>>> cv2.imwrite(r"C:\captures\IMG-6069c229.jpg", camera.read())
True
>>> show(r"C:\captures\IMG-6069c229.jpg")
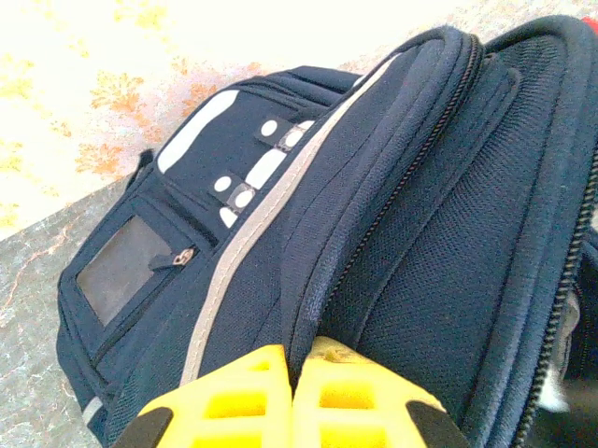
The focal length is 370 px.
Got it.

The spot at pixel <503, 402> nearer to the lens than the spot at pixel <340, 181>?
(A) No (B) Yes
B
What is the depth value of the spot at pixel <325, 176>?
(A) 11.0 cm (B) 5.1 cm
A
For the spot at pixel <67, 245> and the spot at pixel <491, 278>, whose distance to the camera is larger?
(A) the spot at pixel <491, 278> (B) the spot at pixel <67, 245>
B
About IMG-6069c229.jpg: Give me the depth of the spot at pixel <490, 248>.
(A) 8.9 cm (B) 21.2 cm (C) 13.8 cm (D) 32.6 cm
A
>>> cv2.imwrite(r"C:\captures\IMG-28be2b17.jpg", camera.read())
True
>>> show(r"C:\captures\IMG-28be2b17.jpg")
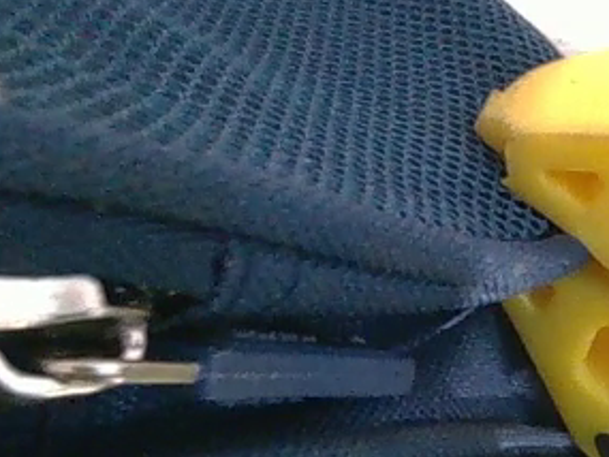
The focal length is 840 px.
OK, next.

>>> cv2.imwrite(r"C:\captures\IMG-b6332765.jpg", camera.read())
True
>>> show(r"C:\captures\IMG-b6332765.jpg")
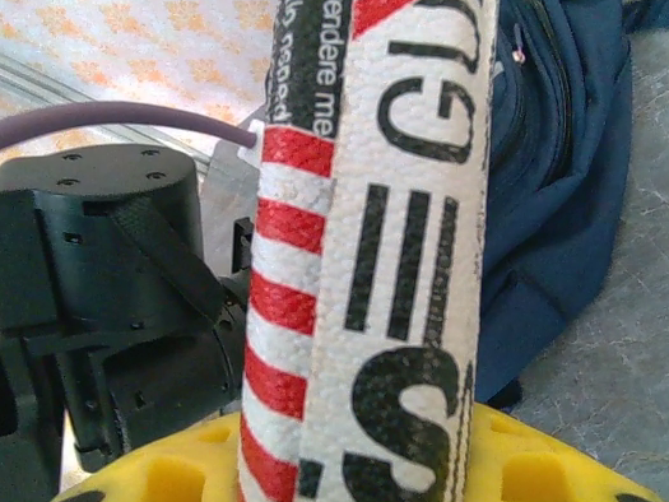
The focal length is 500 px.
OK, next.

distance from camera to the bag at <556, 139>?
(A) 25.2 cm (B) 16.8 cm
A
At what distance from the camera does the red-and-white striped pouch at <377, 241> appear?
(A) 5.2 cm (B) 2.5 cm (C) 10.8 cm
A
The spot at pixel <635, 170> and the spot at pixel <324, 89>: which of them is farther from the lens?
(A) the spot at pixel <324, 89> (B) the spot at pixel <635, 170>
B
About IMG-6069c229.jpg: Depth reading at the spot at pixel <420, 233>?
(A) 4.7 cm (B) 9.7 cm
B
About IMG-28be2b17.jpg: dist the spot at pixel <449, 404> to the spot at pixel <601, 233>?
2.6 cm.
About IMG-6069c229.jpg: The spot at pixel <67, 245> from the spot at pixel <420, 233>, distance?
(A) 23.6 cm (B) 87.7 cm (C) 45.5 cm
C
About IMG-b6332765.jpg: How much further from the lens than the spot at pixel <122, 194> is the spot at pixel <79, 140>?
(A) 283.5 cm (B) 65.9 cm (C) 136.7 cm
B
